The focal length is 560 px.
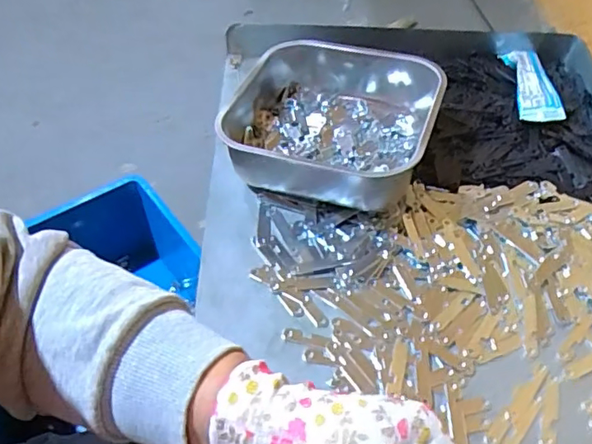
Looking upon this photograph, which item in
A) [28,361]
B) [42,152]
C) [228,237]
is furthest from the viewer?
[42,152]

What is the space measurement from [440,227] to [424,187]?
0.156ft

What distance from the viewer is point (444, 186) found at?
51.1 cm

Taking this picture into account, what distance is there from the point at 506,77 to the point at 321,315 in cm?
35.8

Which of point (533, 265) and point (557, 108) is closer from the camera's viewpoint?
point (533, 265)

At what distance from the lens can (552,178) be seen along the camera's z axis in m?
0.52

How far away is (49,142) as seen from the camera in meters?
1.79

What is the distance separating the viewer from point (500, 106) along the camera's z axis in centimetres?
57.6

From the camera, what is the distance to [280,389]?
0.988ft

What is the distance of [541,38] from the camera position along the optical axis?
64.8 centimetres

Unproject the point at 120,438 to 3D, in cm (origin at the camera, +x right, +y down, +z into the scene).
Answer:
(-10.3, 12.8, 33.3)

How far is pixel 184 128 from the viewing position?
1.78m

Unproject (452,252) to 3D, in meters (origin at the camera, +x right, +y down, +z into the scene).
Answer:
(0.129, 0.025, 0.466)

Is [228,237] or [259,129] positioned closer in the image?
[228,237]

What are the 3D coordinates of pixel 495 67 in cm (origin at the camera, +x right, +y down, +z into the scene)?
(22.1, -17.1, 62.6)

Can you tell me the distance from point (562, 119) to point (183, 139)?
4.571 feet

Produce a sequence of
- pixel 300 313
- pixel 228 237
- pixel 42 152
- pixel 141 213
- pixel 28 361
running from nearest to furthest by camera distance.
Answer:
1. pixel 28 361
2. pixel 300 313
3. pixel 228 237
4. pixel 141 213
5. pixel 42 152

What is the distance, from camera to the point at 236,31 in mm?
633

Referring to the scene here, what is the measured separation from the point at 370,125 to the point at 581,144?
0.20m

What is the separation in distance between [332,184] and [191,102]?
1402mm

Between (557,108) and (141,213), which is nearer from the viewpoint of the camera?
(557,108)

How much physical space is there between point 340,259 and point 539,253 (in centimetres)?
16.8

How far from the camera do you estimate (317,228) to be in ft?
1.58
